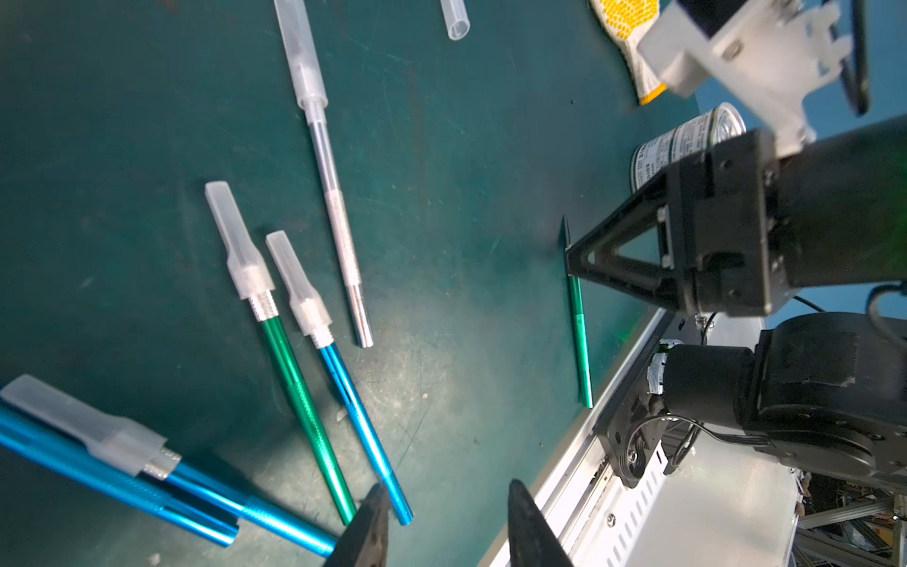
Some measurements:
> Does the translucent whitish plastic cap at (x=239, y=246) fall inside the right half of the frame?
no
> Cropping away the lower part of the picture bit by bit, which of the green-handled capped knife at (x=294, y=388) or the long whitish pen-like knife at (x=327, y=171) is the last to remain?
the long whitish pen-like knife
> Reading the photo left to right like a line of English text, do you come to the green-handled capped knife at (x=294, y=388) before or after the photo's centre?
before
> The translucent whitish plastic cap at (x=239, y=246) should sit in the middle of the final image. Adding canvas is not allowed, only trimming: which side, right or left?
right
